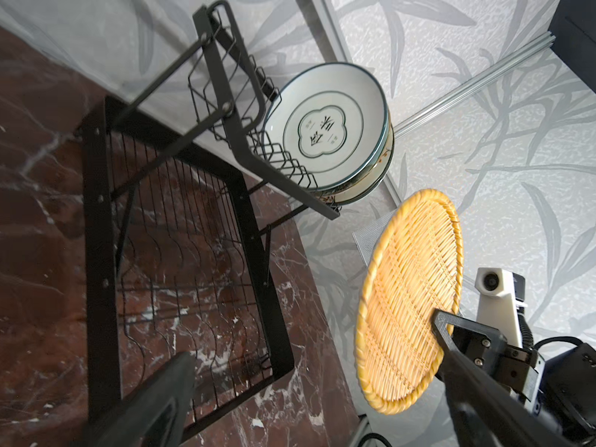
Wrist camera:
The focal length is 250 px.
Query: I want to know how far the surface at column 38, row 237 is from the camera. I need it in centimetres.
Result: 29.3
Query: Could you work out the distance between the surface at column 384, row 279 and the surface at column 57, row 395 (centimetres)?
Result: 31.5
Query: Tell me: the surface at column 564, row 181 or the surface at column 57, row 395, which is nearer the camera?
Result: surface at column 57, row 395
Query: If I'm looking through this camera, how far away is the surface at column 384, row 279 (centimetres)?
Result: 18.2
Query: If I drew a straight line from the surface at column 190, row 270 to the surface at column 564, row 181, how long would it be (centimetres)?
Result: 94.3
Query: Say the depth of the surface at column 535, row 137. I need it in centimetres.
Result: 67.4
